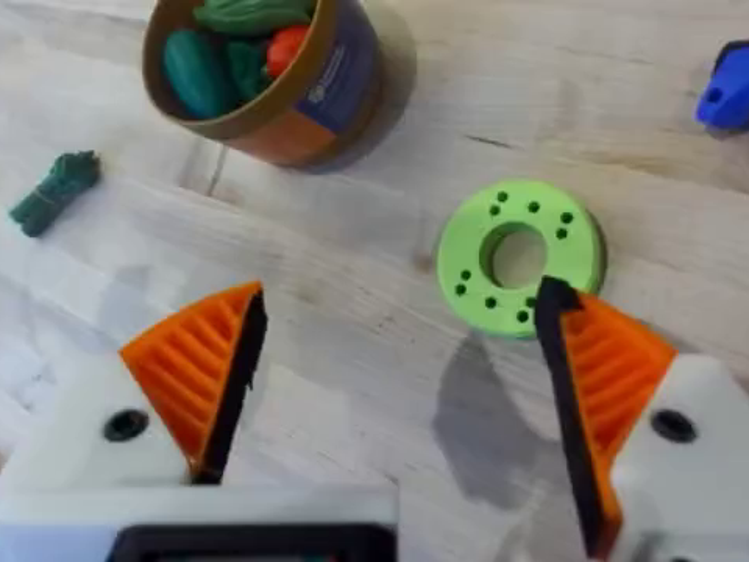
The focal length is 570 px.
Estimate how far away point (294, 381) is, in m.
0.380
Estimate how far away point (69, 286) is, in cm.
50.8
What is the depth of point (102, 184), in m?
0.517
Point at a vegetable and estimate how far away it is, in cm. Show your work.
Pixel: (56, 192)
Opposite edges: (21, 226), (94, 153)
Apparent span = √((94 − 21)² + (226 − 153)²) = 103 px
Physical span ≈ 9.8 cm
Depth = focal length × physical span / apparent span = 570 × 9.8 / 103 = 54.2 cm
